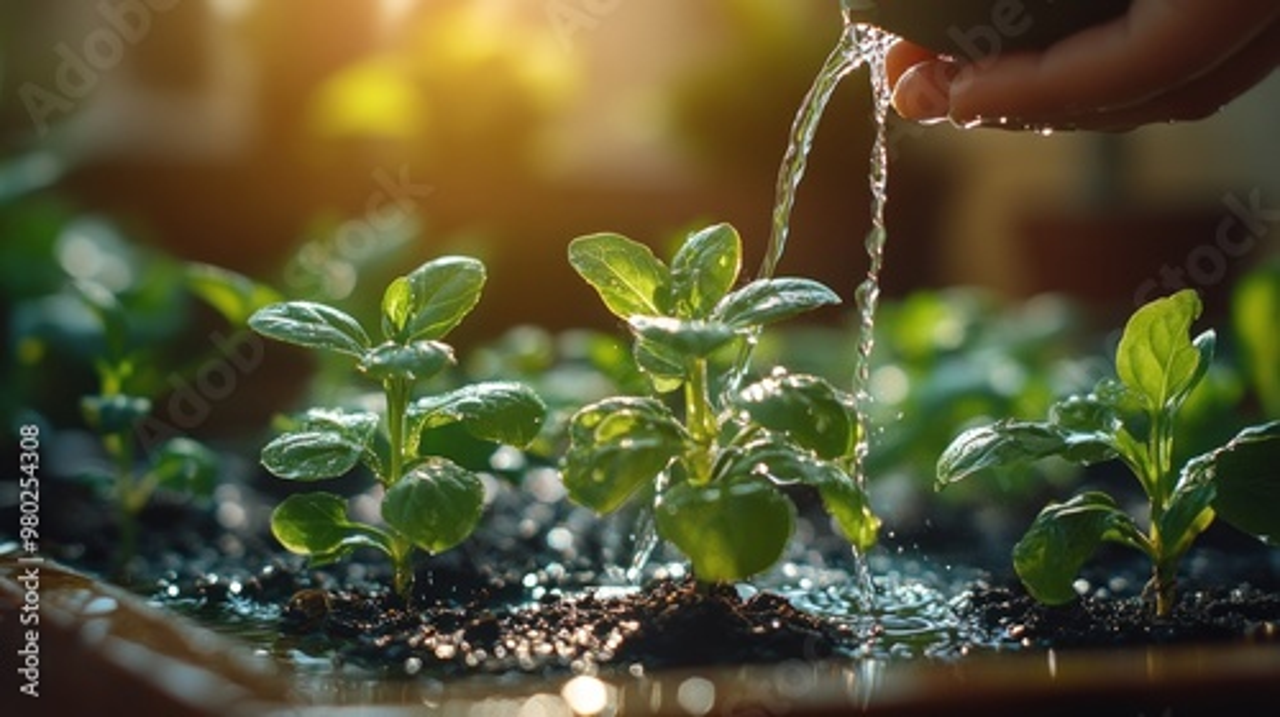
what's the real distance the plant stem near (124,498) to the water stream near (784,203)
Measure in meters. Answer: 0.266 meters.
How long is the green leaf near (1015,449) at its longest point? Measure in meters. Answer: 0.047 meters.
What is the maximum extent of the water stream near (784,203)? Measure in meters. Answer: 0.181 meters.
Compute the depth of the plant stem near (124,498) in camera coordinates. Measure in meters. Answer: 0.987 meters.
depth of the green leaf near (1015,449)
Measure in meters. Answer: 0.786 meters.
